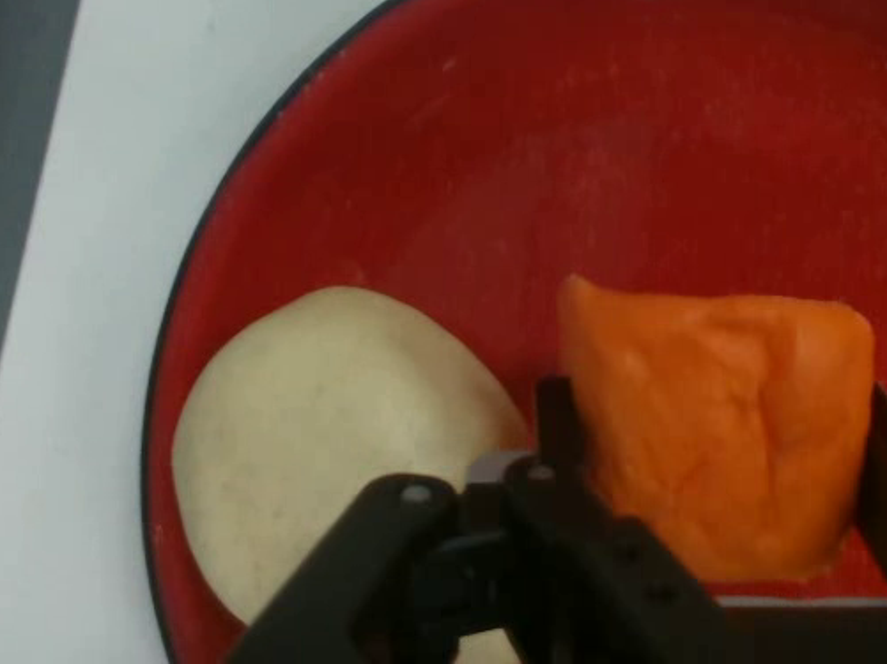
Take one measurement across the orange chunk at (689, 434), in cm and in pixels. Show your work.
True size ≈ 4.1 cm
Edge pixels: (585, 425), (865, 451)
Size in pixels = √((865 − 585)² + (451 − 425)²) = 281 px
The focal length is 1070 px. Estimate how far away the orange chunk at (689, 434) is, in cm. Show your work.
Depth = focal length × true size ÷ size in pixels = 1070 × 4.1 ÷ 281 = 15.6 cm
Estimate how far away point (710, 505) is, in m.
0.15
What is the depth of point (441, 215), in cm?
26.6
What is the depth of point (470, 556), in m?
0.13
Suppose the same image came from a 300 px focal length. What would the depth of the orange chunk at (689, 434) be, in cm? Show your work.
Depth = focal length × true size ÷ size in pixels = 300 × 4.1 ÷ 281 = 4.4 cm
